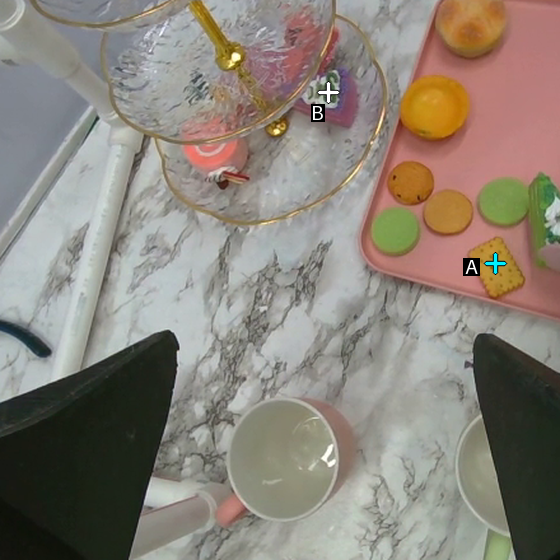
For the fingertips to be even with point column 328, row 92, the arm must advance 35 centimetres.
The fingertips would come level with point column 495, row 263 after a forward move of 21 centimetres.
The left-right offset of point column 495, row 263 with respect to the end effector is 14 centimetres right.
